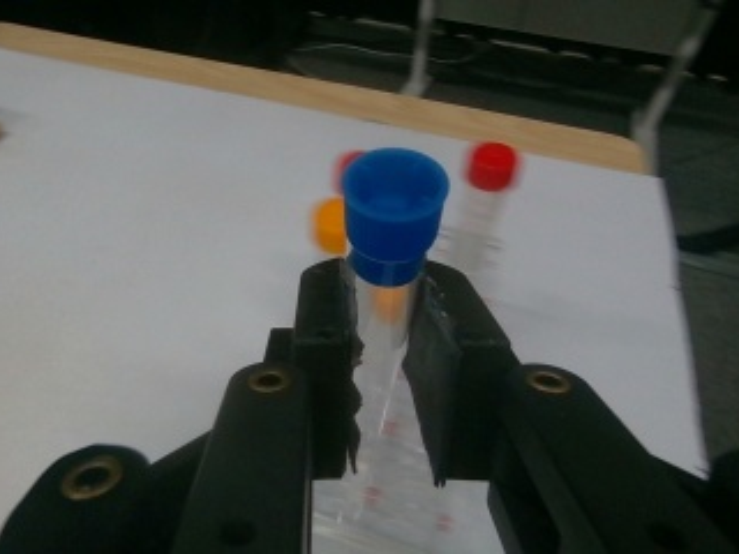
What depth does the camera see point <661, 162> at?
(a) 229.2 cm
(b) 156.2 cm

b

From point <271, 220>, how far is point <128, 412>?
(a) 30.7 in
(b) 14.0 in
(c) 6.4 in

c

